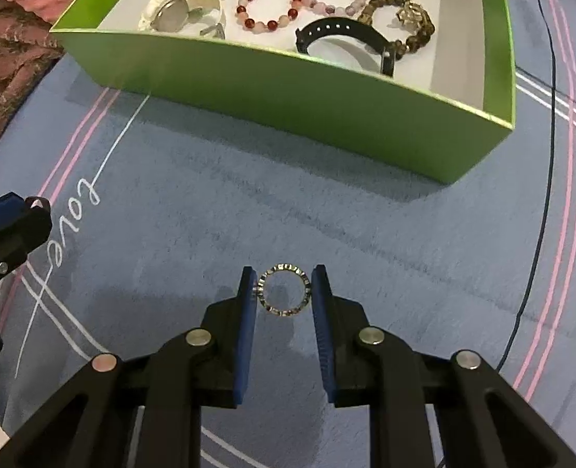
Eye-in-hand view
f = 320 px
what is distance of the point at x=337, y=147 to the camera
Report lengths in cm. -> About 18.2 centimeters.
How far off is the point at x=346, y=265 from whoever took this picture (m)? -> About 0.170 meters.
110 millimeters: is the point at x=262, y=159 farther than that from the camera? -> Yes.
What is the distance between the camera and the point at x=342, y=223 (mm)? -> About 174 millimeters.
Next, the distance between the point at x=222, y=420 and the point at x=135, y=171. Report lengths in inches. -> About 6.4 inches.
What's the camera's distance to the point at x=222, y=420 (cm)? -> About 15.8 centimeters.
